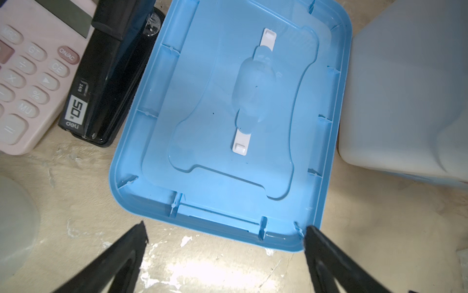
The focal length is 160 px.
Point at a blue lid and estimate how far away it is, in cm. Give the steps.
Location: (220, 87)
Edges: (136, 92), (337, 131)
Size in pixels = sqrt((337 - 136)**2 + (131 - 92)**2) = 205 px
Actual size ~ 25.8 cm
Distance = focal length * actual size / size in pixels = 160 * 25.8 / 205 = 20.1 cm
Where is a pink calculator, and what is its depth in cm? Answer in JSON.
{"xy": [46, 28], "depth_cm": 14.5}
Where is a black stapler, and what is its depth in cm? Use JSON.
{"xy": [127, 21], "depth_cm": 13.5}
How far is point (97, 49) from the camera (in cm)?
13.4
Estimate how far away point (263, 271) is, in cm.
19.7
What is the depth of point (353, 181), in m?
0.24
